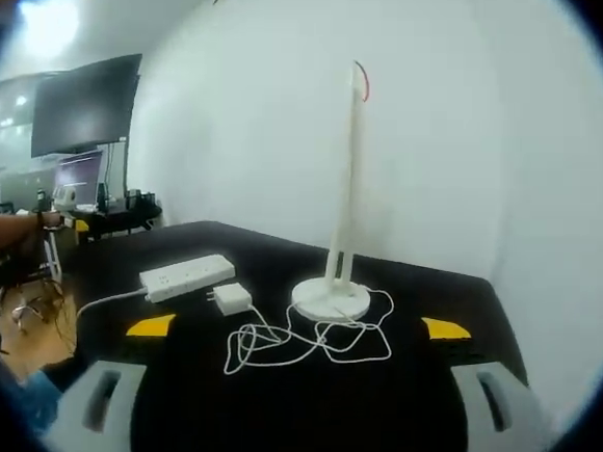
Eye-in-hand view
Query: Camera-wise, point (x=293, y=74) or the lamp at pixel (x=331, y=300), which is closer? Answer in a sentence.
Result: The lamp at pixel (x=331, y=300) is closest.
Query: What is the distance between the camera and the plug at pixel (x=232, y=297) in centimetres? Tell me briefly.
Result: Depth: 33.9 centimeters.
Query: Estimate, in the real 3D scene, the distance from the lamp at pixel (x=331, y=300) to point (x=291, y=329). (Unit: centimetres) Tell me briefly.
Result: 9.9 centimeters or so.
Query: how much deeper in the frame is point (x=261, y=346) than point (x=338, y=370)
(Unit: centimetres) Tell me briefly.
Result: About 3.9 centimeters.
